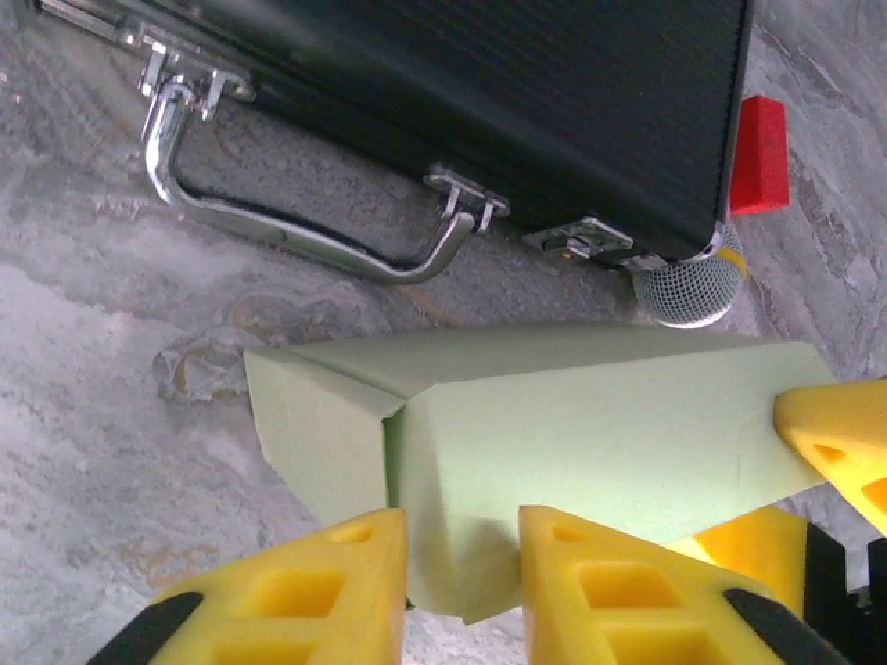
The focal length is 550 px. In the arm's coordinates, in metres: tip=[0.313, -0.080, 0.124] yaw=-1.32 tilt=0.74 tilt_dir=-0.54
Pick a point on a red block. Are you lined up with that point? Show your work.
Red block: at (758, 155)
Where the gripper would land if lowered straight down: (447, 532)
Error right in the picture ≈ 0.250 m
Error up in the picture ≈ 0.142 m
Picture right, in the arm's axes = (cos(yaw), sin(yaw)) = (cos(-1.32), sin(-1.32)) = (0.248, -0.969)
Picture up, in the arm's axes = (-sin(yaw), cos(yaw)) = (0.969, 0.248)
Move = error right * picture right + error up * picture up = 0.250 * (0.248, -0.969) + 0.142 * (0.969, 0.248) = (0.200, -0.207) m
Goal = tip + move = (0.313, -0.080) + (0.200, -0.207) = (0.513, -0.287) m
Distance to move = sqrt(0.200^2 + (-0.207)^2) = 0.288 m
Lined up (within 0.02 m)? 0.288 >= 0.02, so no
